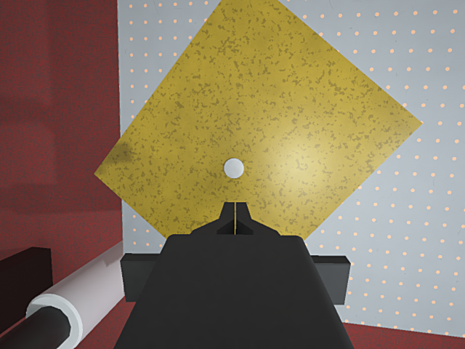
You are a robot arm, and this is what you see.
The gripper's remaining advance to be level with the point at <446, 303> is 10.2 centimetres.
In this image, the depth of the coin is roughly 30.9 centimetres.
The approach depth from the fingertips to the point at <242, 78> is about 17.7 centimetres.
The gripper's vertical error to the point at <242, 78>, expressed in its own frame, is 9.1 centimetres up.
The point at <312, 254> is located 19.7 centimetres from the end effector's fingertips.
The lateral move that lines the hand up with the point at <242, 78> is 0.7 centimetres right.
